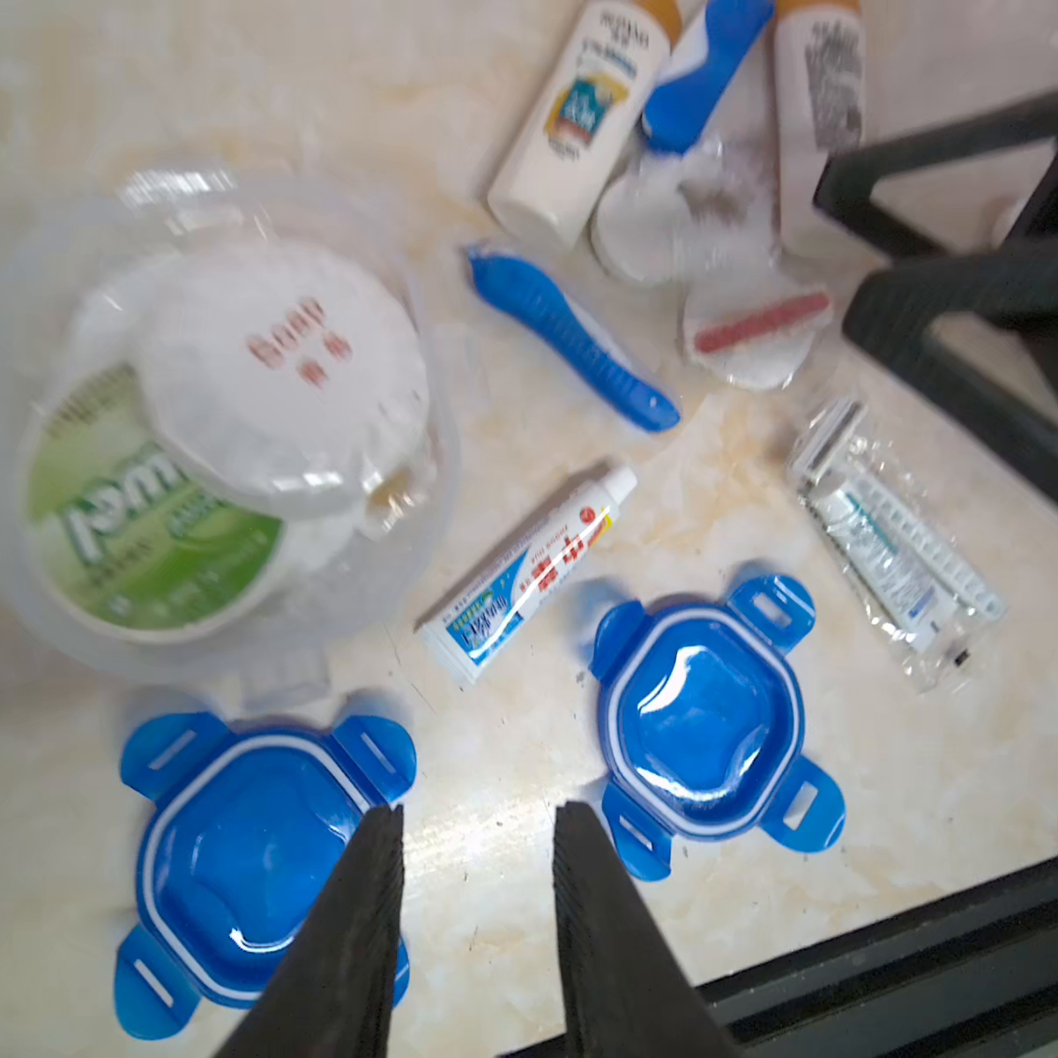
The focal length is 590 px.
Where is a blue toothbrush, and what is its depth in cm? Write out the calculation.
Position in the image: (514, 284)
Edges: (469, 249), (678, 423)
Size in pixels = √((678 - 469)² + (423 - 249)²) = 272 px
Actual size ≈ 11.0 cm
Distance = focal length × actual size / size in pixels = 590 × 11.0 / 272 = 23.9 cm
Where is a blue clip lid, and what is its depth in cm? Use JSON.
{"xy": [262, 802], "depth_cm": 21.6}
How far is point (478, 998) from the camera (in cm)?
22.4
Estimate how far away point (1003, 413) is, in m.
0.13
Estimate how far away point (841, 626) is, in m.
0.26
